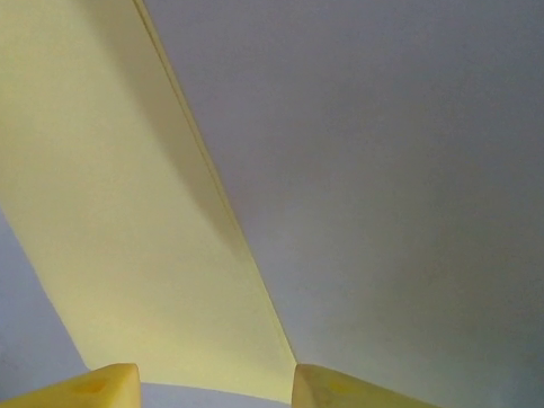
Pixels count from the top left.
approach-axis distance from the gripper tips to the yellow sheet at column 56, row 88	38 mm
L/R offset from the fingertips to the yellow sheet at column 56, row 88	38 mm left
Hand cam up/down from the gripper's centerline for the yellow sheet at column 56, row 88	Up
